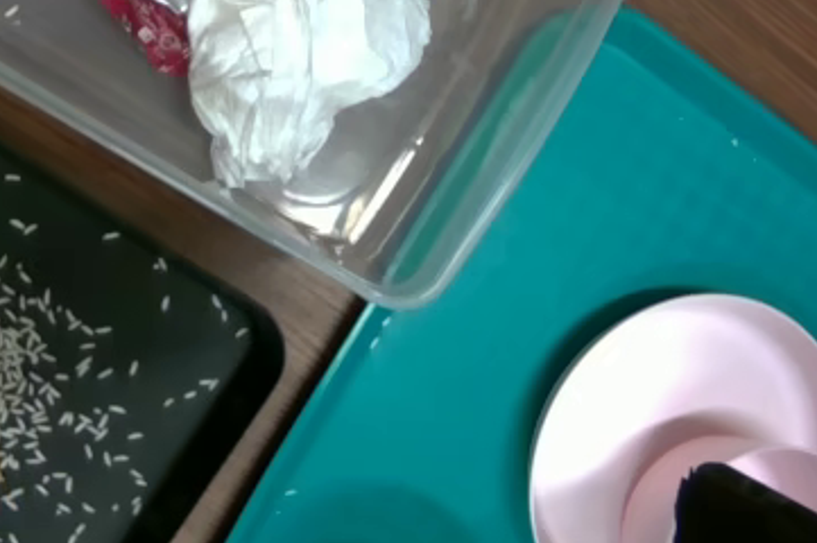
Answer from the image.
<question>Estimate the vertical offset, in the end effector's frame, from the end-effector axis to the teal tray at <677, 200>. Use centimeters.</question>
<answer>The TCP, moving up or down in the gripper's frame to center on the teal tray at <677, 200>, needs to go 8.1 cm down.</answer>
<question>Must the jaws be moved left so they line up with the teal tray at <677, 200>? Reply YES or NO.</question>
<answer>NO</answer>
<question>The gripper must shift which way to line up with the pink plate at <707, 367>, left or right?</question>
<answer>It's right for the pink plate at <707, 367>.</answer>
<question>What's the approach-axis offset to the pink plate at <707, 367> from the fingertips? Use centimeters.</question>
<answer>Estimated 24.5 cm.</answer>
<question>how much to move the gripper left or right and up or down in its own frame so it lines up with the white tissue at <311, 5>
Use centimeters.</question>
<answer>It's 0.8 cm to the left and 2.5 cm up.</answer>
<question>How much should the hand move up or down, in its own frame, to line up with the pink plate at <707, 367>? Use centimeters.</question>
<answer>The TCP, moving up or down in the tool frame to center on the pink plate at <707, 367>, needs to go 16.0 cm down.</answer>
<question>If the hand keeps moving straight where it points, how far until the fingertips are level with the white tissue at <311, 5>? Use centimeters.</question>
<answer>23.4 cm more.</answer>
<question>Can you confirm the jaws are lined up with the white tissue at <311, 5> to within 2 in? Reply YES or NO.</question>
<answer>YES</answer>
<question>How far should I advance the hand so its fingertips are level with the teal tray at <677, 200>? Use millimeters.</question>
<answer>About 283 mm, forward only.</answer>
